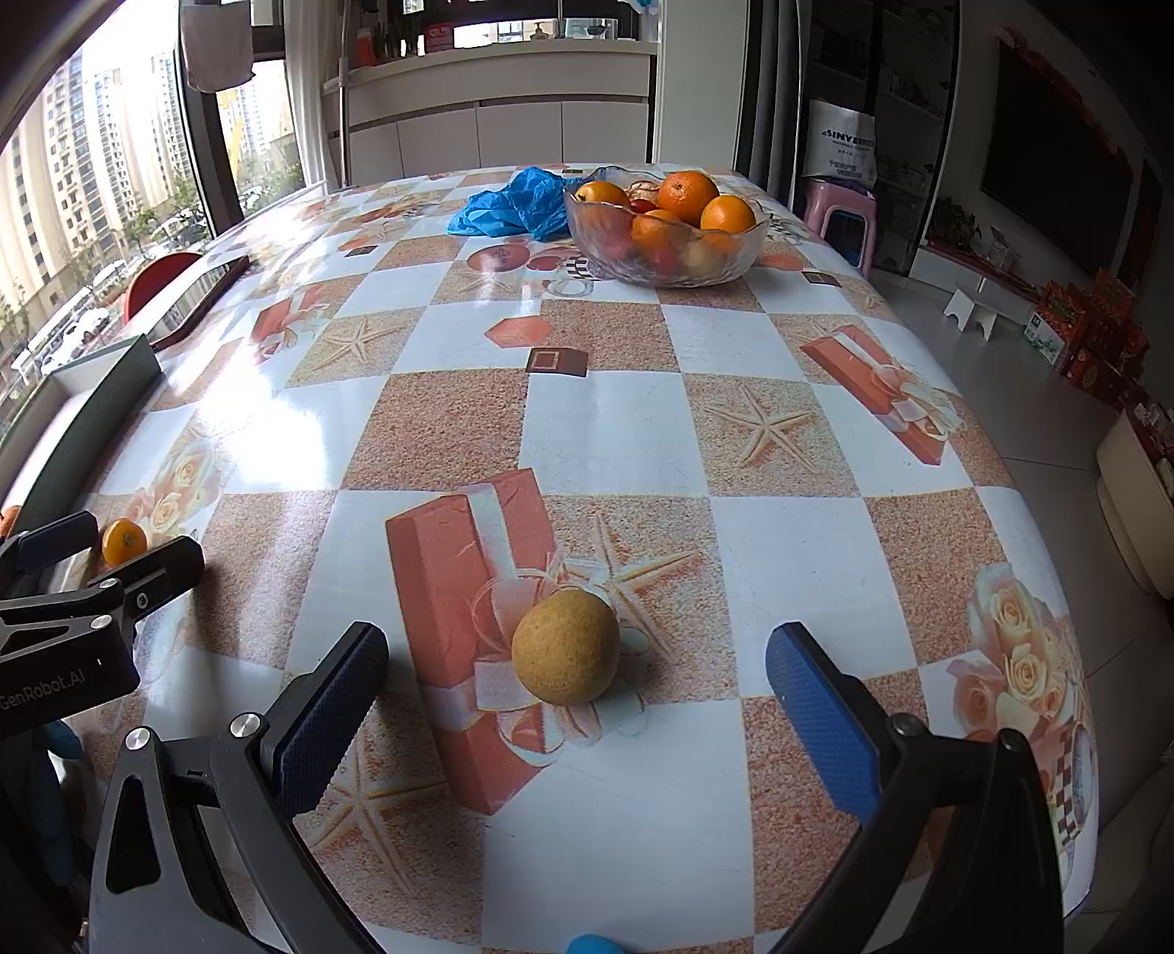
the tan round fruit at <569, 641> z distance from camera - 9 centimeters
